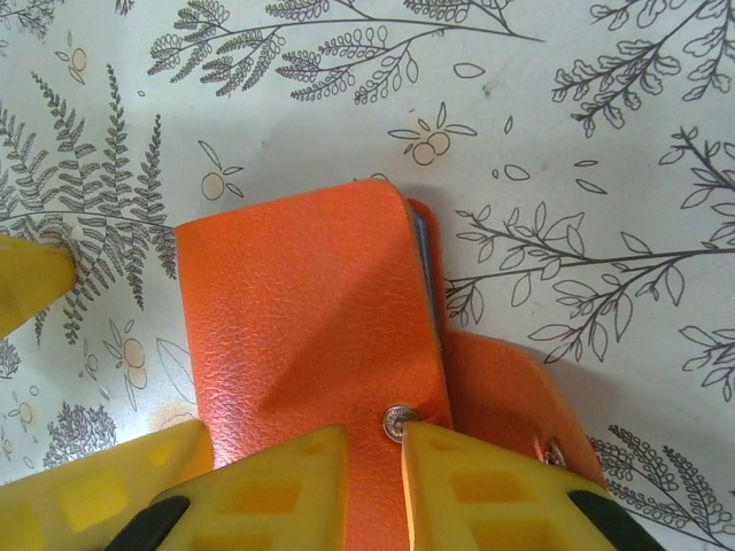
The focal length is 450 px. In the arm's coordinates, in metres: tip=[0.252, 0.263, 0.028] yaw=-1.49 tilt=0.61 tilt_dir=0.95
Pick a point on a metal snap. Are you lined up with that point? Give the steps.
Metal snap: pixel (396, 416)
Going straight down, the gripper lands at: (379, 443)
Error right in the picture ≈ 0.004 m
Error up in the picture ≈ 0.007 m
Picture right, in the arm's axes = (cos(yaw), sin(yaw)) = (cos(-1.49), sin(-1.49)) = (0.081, -0.997)
Picture up, in the arm's axes = (-sin(yaw), cos(yaw)) = (0.997, 0.081)
Move = error right · picture right + error up · picture up = 0.004 · (0.081, -0.997) + 0.007 · (0.997, 0.081) = (0.007, -0.003) m
Goal = tip + move = (0.252, 0.263) + (0.007, -0.003) = (0.259, 0.260) m
Length of the move = √(0.007² + (-0.003)²) = 0.008 m
Lined up (within 0.02 m)? 0.008 < 0.02, so yes
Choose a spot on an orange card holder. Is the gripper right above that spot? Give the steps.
Orange card holder: pixel (310, 309)
Going straight down, the gripper lands at: (379, 443)
Error right in the picture ≈ -0.015 m
Error up in the picture ≈ 0.028 m
Picture right, in the arm's axes = (cos(yaw), sin(yaw)) = (cos(-1.49), sin(-1.49)) = (0.081, -0.997)
Picture up, in the arm's axes = (-sin(yaw), cos(yaw)) = (0.997, 0.081)
Move = error right · picture right + error up · picture up = -0.015 · (0.081, -0.997) + 0.028 · (0.997, 0.081) = (0.027, 0.017) m
Goal = tip + move = (0.252, 0.263) + (0.027, 0.017) = (0.279, 0.280) m
Length of the move = √(0.027² + 0.017²) = 0.032 m
Lined up (within 0.02 m)? 0.032 ≥ 0.02, so no
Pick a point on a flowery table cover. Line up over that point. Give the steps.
Flowery table cover: pixel (563, 131)
Going straight down, the gripper lands at: (379, 443)
Error right in the picture ≈ 0.034 m
Error up in the picture ≈ 0.063 m
Picture right, in the arm's axes = (cos(yaw), sin(yaw)) = (cos(-1.49), sin(-1.49)) = (0.081, -0.997)
Picture up, in the arm's axes = (-sin(yaw), cos(yaw)) = (0.997, 0.081)
Move = error right · picture right + error up · picture up = 0.034 · (0.081, -0.997) + 0.063 · (0.997, 0.081) = (0.066, -0.029) m
Goal = tip + move = (0.252, 0.263) + (0.066, -0.029) = (0.318, 0.234) m
Length of the move = √(0.066² + (-0.029)²) = 0.072 m
Lined up to begin with (within 0.02 m)? 0.072 ≥ 0.02, so no
